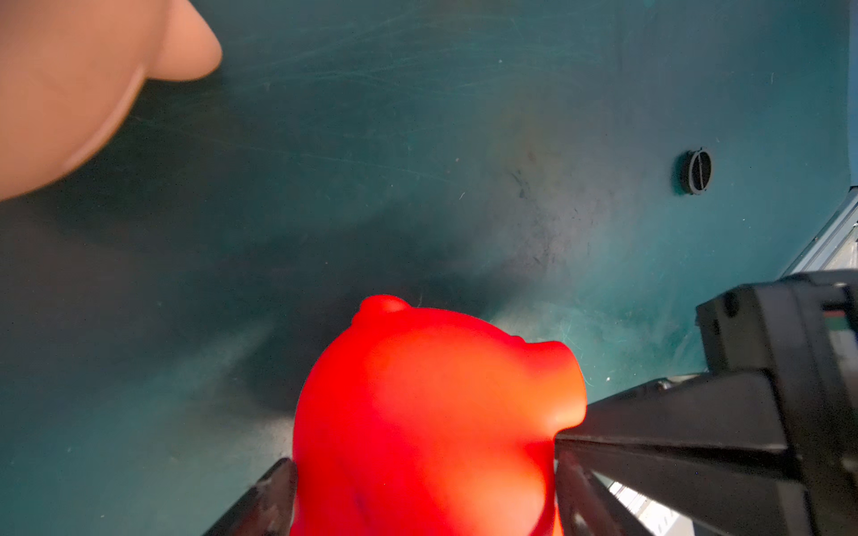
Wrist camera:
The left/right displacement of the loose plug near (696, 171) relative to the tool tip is twenty-three centimetres right.
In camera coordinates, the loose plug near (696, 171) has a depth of twenty-five centimetres.
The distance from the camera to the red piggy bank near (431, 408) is nine centimetres.
